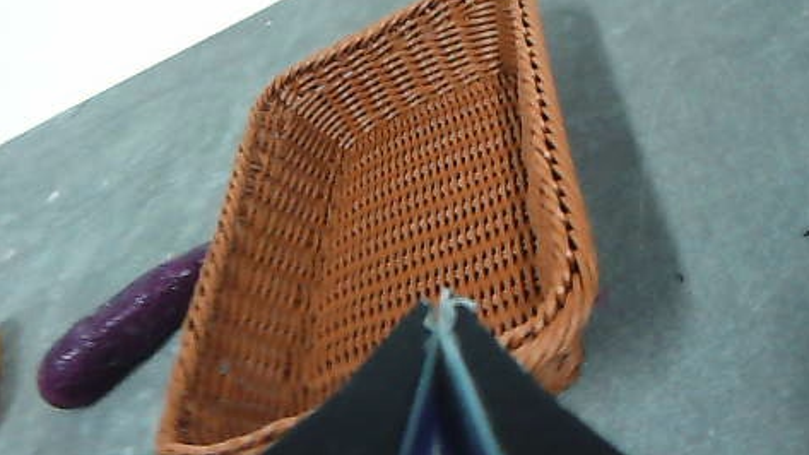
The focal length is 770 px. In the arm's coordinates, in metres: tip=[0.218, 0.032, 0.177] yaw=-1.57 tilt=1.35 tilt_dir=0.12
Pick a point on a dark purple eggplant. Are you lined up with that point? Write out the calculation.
Dark purple eggplant: pixel (105, 346)
Spot straight below the gripper: below the image
Gap right in the image ≈ -0.290 m
Gap up in the image ≈ 0.217 m
Image right, in the arm's axes = (cos(yaw), sin(yaw)) = (cos(-1.57), sin(-1.57)) = (0.001, -1.000)
Image up, in the arm's axes = (-sin(yaw), cos(yaw)) = (1.000, 0.001)
Move = gap right * image right + gap up * image up = -0.290 * (0.001, -1.000) + 0.217 * (1.000, 0.001) = (0.217, 0.290) m
New position = tip + move = (0.218, 0.032) + (0.217, 0.290) = (0.435, 0.322) m
Distance to move = sqrt(0.217^2 + 0.290^2) = 0.362 m
Lined up (within 0.02 m)? 0.362 >= 0.02, so no
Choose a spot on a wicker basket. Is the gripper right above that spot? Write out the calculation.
Wicker basket: pixel (406, 170)
Spot straight below the gripper: below the image
Gap right in the image ≈ -0.101 m
Gap up in the image ≈ 0.282 m
Image right, in the arm's axes = (cos(yaw), sin(yaw)) = (cos(-1.57), sin(-1.57)) = (0.001, -1.000)
Image up, in the arm's axes = (-sin(yaw), cos(yaw)) = (1.000, 0.001)
Move = gap right * image right + gap up * image up = -0.101 * (0.001, -1.000) + 0.282 * (1.000, 0.001) = (0.282, 0.101) m
New position = tip + move = (0.218, 0.032) + (0.282, 0.101) = (0.500, 0.133) m
Distance to move = sqrt(0.282^2 + 0.101^2) = 0.300 m
Lined up (within 0.02 m)? 0.300 >= 0.02, so no
